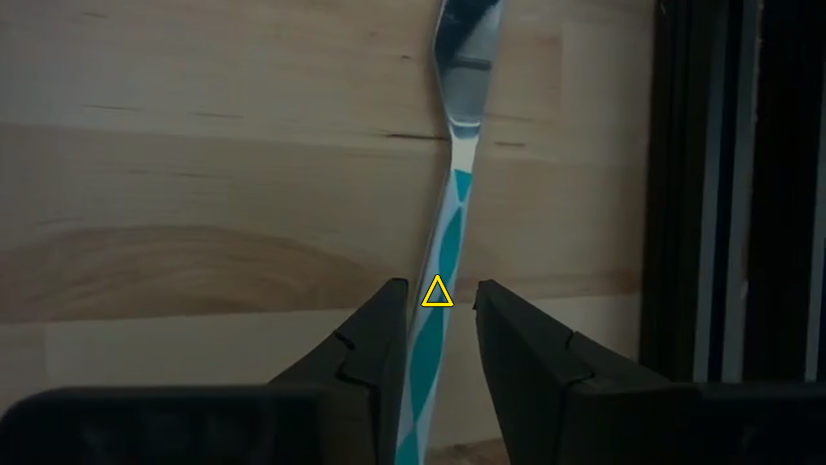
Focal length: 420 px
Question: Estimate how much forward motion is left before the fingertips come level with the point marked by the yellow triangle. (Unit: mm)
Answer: 12

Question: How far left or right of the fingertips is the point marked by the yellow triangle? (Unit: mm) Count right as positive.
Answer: -3

